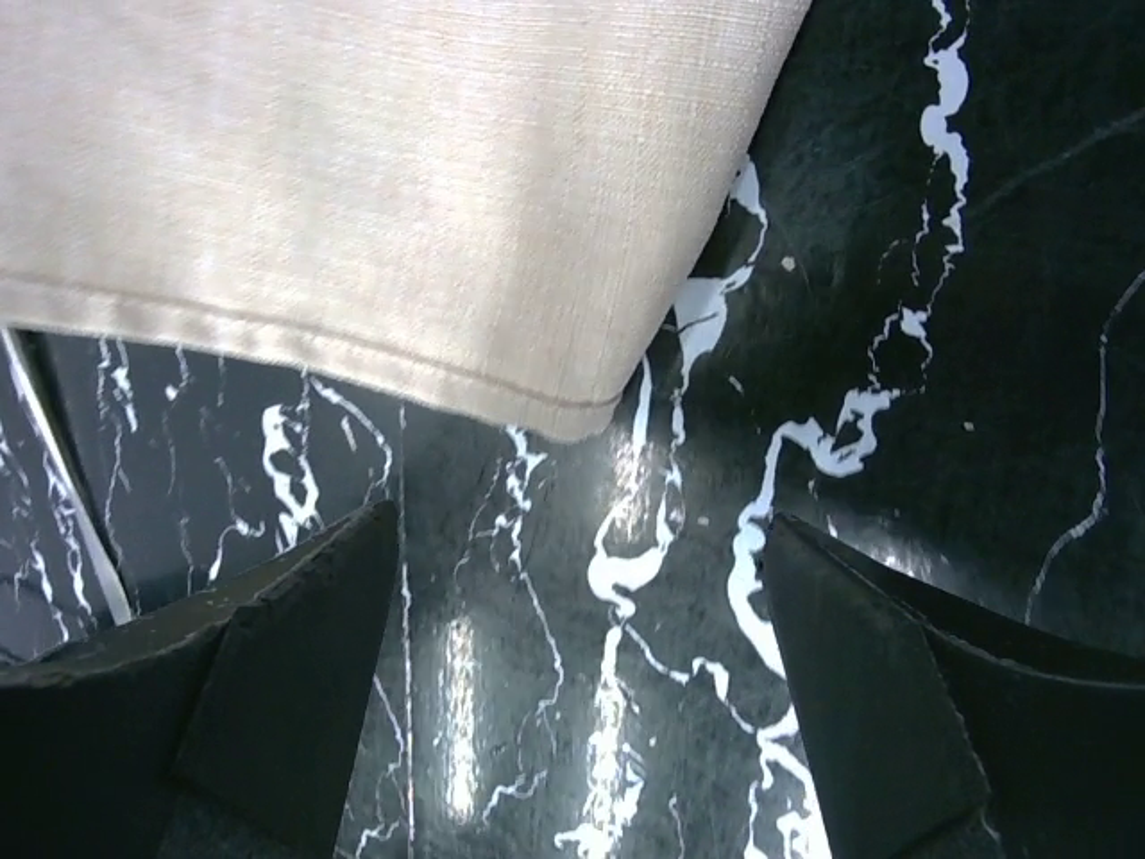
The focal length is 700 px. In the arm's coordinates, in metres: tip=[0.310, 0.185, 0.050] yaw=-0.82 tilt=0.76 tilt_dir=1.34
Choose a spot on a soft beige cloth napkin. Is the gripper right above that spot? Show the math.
Soft beige cloth napkin: pixel (448, 204)
Going straight down, the gripper lands at: (642, 478)
Gap right in the image ≈ -0.034 m
Gap up in the image ≈ 0.067 m
Image right, in the arm's axes = (cos(yaw), sin(yaw)) = (cos(-0.82), sin(-0.82)) = (0.682, -0.731)
Image up, in the arm's axes = (-sin(yaw), cos(yaw)) = (0.731, 0.682)
Move = gap right · image right + gap up · image up = -0.034 · (0.682, -0.731) + 0.067 · (0.731, 0.682) = (0.026, 0.071) m
Target = tip + move = (0.310, 0.185) + (0.026, 0.071) = (0.336, 0.256) m
Length of the move = √(0.026² + 0.071²) = 0.076 m
Lined up (within 0.02 m)? 0.076 ≥ 0.02, so no
